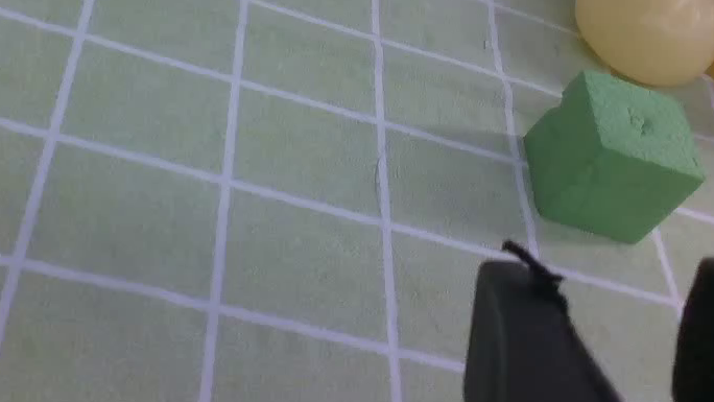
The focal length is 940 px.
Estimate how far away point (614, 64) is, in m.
0.348
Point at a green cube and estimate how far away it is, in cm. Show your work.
Location: (615, 155)
Opposite edges: (529, 129), (695, 190)
Size in pixels = sqrt((695 - 529)^2 + (190 - 129)^2) = 177 px
Actual size ≈ 5.1 cm
Distance = focal length * actual size / size in pixels = 940 * 5.1 / 177 = 27.1 cm
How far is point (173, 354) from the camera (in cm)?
21.0
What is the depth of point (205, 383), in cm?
20.8
